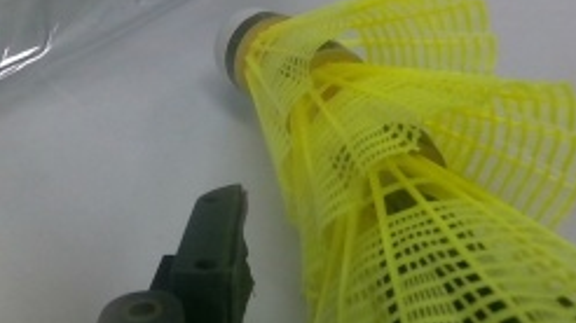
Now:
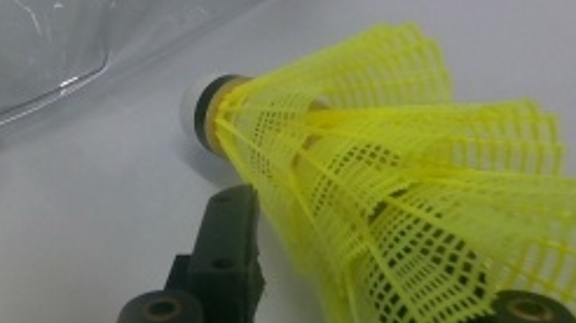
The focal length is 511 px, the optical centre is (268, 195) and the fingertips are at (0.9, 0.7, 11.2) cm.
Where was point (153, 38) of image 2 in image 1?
[103, 17]
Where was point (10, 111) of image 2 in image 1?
out of view
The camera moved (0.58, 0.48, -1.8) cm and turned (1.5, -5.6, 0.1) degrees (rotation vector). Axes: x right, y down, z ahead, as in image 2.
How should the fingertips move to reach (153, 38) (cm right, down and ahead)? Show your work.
Match in image 1: (103, 17)
Lens distortion: small
Without the rotation = (103, 17) rotated by (-1.5, 5.6, -0.1) degrees = (158, 37)
Disparity in x = 158 - 153 = 5 px, too small to triangulate
Depth ≈ 22.4 cm
Right of the camera = (x - centre x) * depth / focal length = (153 - 268) * 22.4 / 511 = -5.0 cm
Down from the camera = (y - centre y) * depth / focal length = (38 - 195) * 22.4 / 511 = -6.9 cm
Offset = (right, down, depth) - fingertips = (-5.0, -6.9, 22.4) - (0.9, 0.7, 11.2) = (-5.9, -7.6, 11.2) cm
Between the fingers? no
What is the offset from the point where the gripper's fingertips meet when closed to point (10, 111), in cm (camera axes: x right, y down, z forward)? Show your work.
Match in image 1: out of view, so can't triangulate
Depth ≈ 19.5 cm
Right of the camera = (x - centre x) * depth / focal length = (10 - 268) * 19.5 / 511 = -9.8 cm
Down from the camera = (y - centre y) * depth / focal length = (111 - 195) * 19.5 / 511 = -3.2 cm
Offset = (right, down, depth) - fingertips = (-9.8, -3.2, 19.5) - (0.9, 0.7, 11.2) = (-10.7, -3.9, 8.3) cm
Between the fingers? no
